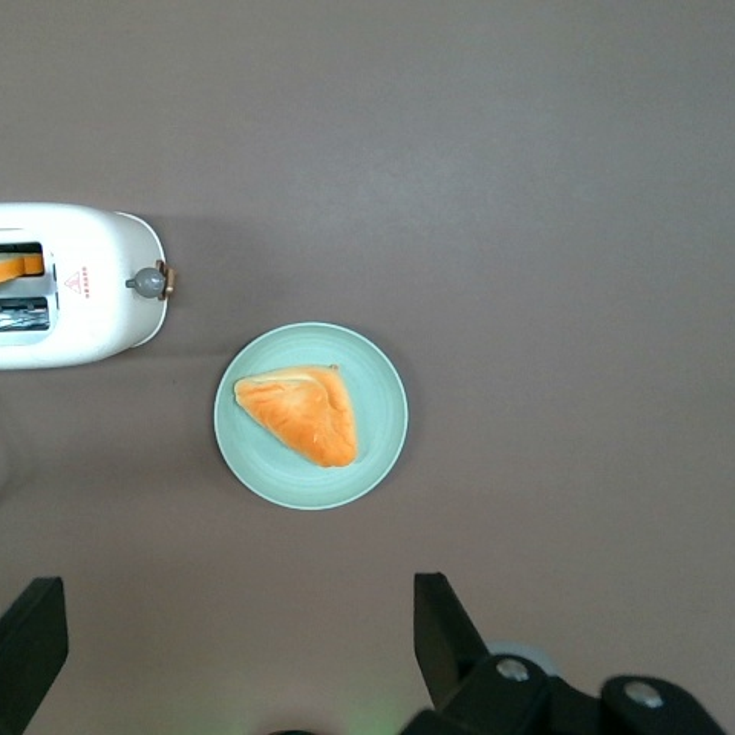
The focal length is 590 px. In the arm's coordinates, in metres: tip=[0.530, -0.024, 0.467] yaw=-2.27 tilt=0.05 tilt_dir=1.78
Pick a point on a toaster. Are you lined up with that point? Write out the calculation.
Toaster: pixel (94, 305)
Where the gripper would land: (289, 344)
Offset right in the picture ≈ -0.145 m
Offset up in the picture ≈ 0.053 m
Picture right, in the arm's axes = (cos(yaw), sin(yaw)) = (cos(-2.27), sin(-2.27)) = (-0.644, -0.765)
Picture up, in the arm's axes = (-sin(yaw), cos(yaw)) = (0.765, -0.644)
Move = offset right × picture right + offset up × picture up = -0.145 × (-0.644, -0.765) + 0.053 × (0.765, -0.644) = (0.134, 0.077) m
Goal = tip + move = (0.530, -0.024) + (0.134, 0.077) = (0.664, 0.053) m
Distance to move = √(0.134² + 0.077²) = 0.155 m
Lined up (within 0.02 m)? 0.155 ≥ 0.02, so no
